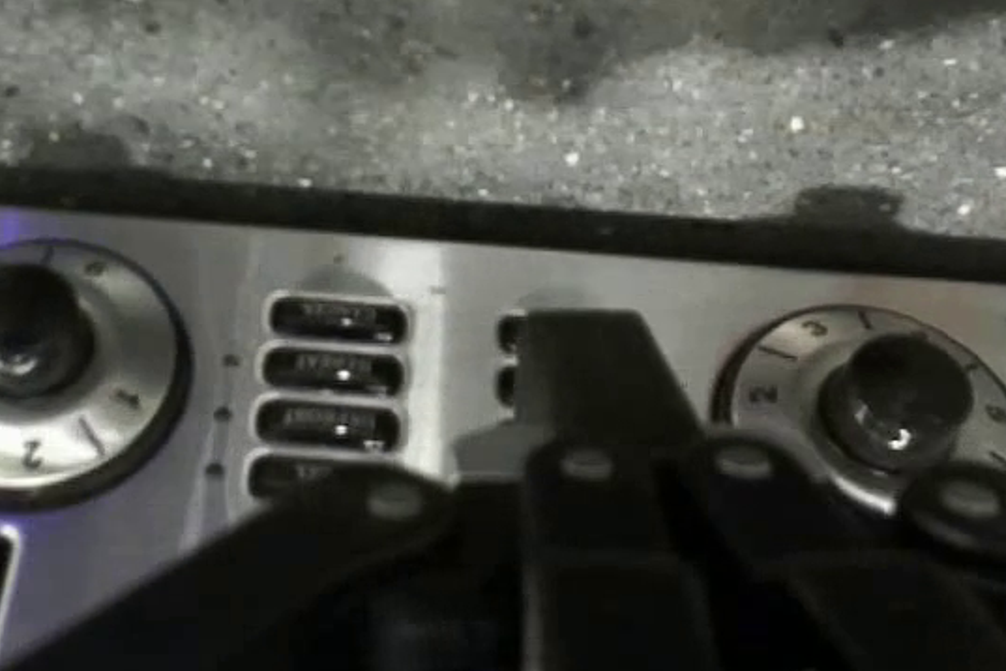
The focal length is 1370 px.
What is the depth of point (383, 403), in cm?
23.0
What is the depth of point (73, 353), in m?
0.222
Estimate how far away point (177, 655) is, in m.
0.100
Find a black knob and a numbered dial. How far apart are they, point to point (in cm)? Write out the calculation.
Black knob: at (896, 402), depth ≈ 21.5 cm
Numbered dial: at (30, 368), depth ≈ 21.9 cm
Gap in the image plane ≈ 13.6 cm
Depth gap = 21.9 - 21.5 = 0.4 cm
Total distance = √(gap in the image plane² + depth gap²) = √(13.6² + 0.4²) = 13.6 cm
